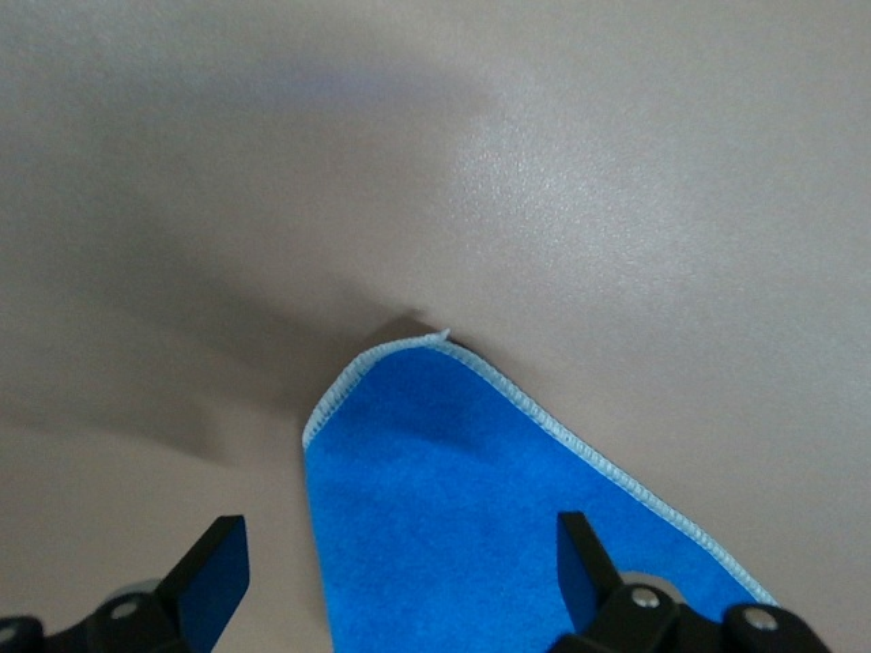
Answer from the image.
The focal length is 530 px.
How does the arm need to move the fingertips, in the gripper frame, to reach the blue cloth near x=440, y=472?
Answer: Move the gripper 12 mm right, 3 mm up and 31 mm forward.
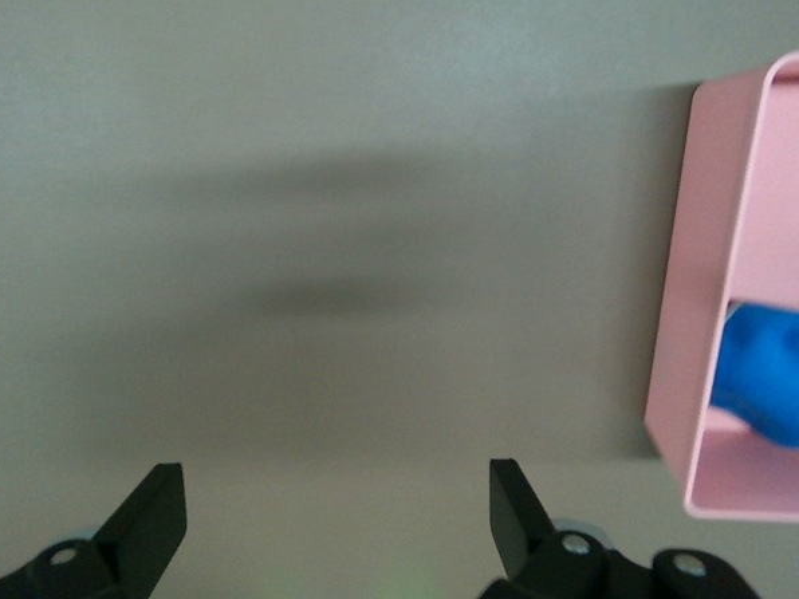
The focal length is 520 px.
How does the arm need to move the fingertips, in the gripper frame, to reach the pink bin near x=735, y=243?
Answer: Move the gripper 241 mm right, 64 mm up and 167 mm forward.
